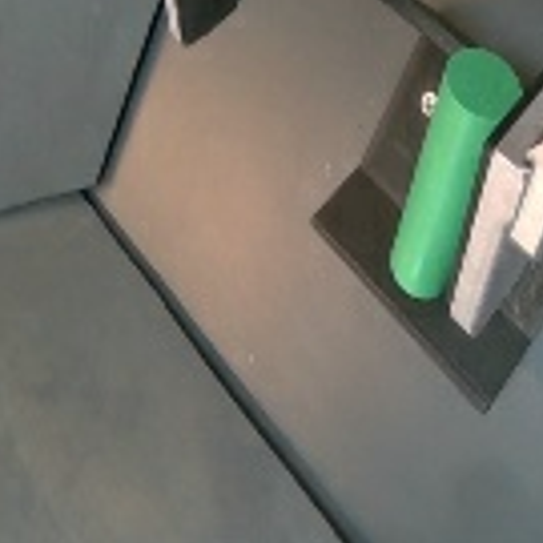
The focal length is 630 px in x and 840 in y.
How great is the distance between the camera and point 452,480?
1.170 ft

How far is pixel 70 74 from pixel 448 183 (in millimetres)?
290

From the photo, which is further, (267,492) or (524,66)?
(267,492)

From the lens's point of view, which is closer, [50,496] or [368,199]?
[368,199]

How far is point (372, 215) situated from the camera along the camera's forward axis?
348mm

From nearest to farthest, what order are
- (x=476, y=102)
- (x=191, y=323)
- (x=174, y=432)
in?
(x=476, y=102) → (x=174, y=432) → (x=191, y=323)

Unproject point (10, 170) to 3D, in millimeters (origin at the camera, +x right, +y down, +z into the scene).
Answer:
(-194, -56, 473)

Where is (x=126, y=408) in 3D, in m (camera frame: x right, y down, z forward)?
(-0.096, 0.069, 0.426)

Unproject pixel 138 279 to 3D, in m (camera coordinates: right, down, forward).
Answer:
(-0.096, 0.004, 0.461)

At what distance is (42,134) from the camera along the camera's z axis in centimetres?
46.2

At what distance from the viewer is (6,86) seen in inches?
17.56

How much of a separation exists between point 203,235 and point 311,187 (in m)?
0.090

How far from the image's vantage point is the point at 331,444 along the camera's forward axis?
0.398 meters

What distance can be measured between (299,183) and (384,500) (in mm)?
155

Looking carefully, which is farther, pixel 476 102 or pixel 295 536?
pixel 295 536

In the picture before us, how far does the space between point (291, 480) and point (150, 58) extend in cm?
24.0

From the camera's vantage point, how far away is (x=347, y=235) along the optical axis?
1.122 feet

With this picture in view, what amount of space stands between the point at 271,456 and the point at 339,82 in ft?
0.601

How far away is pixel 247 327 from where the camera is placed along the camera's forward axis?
42.4cm

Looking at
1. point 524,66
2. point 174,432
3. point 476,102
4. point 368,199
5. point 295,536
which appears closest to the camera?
point 476,102

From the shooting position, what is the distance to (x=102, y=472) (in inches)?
16.20

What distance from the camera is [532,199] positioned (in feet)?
0.335

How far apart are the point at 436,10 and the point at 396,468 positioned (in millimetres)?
200
